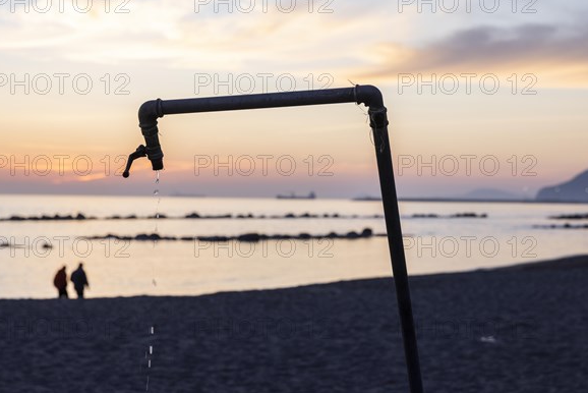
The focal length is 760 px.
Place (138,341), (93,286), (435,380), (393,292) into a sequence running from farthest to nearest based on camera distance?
(93,286) → (393,292) → (138,341) → (435,380)

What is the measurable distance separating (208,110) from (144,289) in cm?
4704

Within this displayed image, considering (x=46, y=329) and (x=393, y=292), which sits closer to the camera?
(x=46, y=329)

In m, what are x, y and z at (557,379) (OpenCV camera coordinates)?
(5.74, 3.97, 16.45)

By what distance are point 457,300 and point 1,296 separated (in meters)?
28.8

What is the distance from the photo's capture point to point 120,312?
25.1 metres

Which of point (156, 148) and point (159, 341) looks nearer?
point (156, 148)

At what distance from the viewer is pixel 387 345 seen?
65.3 ft

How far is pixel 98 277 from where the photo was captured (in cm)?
5643

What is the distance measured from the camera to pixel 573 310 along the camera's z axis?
2616 centimetres

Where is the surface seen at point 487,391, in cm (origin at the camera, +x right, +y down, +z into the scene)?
(402, 404, 1567)

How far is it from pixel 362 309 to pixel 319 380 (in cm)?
987

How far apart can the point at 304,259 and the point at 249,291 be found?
40.8m

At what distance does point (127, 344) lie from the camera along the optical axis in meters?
19.8

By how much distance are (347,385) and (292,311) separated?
10071mm

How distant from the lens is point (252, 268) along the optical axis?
63400 millimetres

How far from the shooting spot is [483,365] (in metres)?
17.8

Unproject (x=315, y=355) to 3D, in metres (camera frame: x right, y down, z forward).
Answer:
(0.54, 3.95, 18.78)

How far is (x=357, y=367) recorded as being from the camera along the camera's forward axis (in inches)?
697

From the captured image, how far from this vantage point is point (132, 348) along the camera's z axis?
19422 millimetres

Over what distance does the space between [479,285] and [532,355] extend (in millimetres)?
17018

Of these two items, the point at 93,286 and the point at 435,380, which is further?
the point at 93,286

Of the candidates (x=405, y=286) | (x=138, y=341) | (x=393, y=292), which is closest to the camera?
(x=405, y=286)
